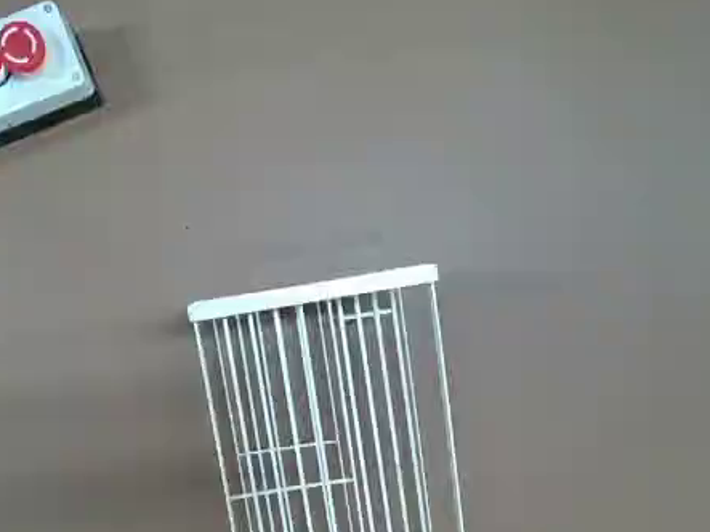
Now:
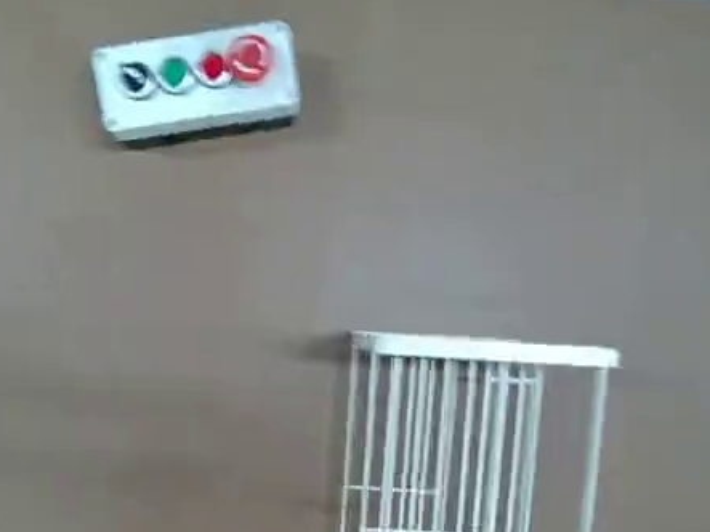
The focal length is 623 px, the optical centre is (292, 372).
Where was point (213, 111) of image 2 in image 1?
[3, 111]
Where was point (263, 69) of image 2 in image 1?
[37, 56]
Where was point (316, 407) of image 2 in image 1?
[184, 385]
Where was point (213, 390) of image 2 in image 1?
[79, 387]
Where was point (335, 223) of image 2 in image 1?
[163, 199]
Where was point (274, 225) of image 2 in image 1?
[102, 212]
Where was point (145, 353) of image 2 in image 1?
[3, 365]
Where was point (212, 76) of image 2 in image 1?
out of view
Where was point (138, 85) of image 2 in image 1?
out of view
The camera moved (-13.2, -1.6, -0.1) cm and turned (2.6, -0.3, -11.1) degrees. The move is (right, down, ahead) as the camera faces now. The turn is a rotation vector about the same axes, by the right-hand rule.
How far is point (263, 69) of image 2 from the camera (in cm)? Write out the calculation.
Match in image 1: (37, 56)
Lens distortion: small
With the camera's turn undone = (37, 56) rotated by (-2.6, 0.3, 11.1) degrees = (108, 50)
Disparity in x = 108 - 263 = -155 px
Pixels from centre = 108 - 292 = -184 px
Depth = (focal length · move right - pixels from centre · move ahead) / disparity = (623 · (-13.2) - (-184) · (-0.1)) / (-155) = (-8223.6 - 18.4) / (-155) = -8242 / (-155) = 53.2 cm
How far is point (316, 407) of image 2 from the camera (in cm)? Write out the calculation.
Match in image 1: (184, 385)
Lens distortion: small
With the camera's turn undone = (184, 385) rotated by (-2.6, 0.3, 11.1) degrees = (184, 392)
Disparity in x = 184 - 316 = -132 px
Pixels from centre = 184 - 292 = -108 px
Depth = (focal length · move right - pixels from centre · move ahead) / disparity = (623 · (-13.2) - (-108) · (-0.1)) / (-132) = (-8223.6 - 10.8) / (-132) = -8234.4 / (-132) = 62.4 cm
